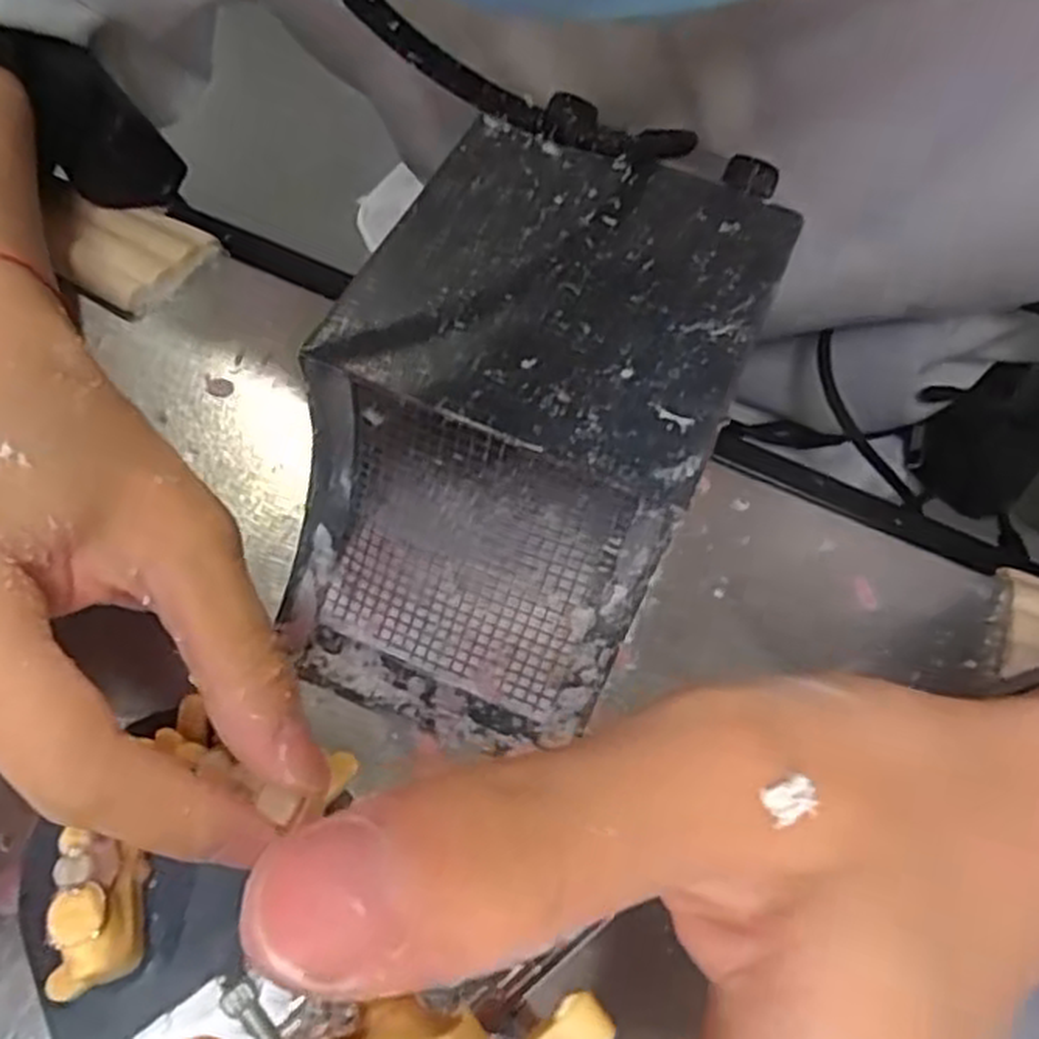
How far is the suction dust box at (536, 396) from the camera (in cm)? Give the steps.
Opposite edges: (657, 158), (428, 732)
Physical span ≈ 15.3 cm
Span in pixels = √((657 - 428)² + (732 - 158)²) = 618 px
Focal length ≈ 880 px
Depth = focal length · physical span / span in pixels = 880 · 15.3 / 618 = 21.8 cm
